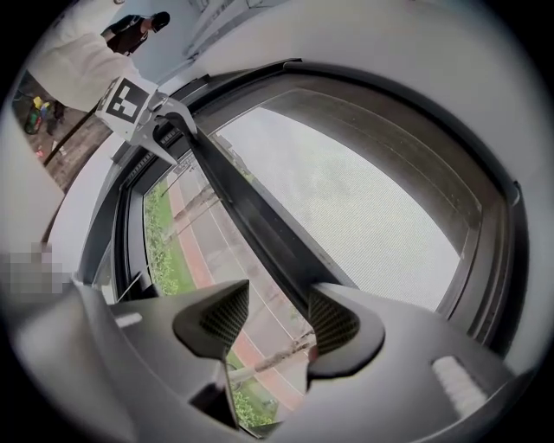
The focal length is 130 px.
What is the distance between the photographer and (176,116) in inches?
6.65
